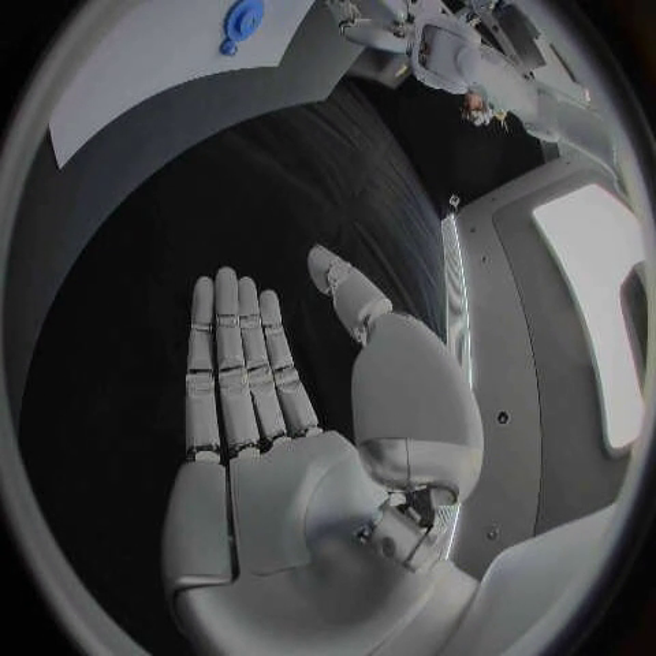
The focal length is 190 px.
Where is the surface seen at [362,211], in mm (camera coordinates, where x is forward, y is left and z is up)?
(1157, -283, 637)

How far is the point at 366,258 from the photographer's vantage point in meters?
1.104

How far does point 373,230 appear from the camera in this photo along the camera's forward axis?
1203 millimetres

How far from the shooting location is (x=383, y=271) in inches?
47.12

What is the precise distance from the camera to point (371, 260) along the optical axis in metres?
1.126

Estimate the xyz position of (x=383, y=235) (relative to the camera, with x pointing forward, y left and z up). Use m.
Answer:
(1.270, -0.459, 0.545)

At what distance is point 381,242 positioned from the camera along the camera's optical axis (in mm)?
1246

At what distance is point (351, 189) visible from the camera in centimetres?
111.8

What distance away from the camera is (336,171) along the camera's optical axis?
3.435 feet

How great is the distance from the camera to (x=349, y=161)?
115.3 cm

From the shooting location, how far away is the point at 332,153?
1051 mm
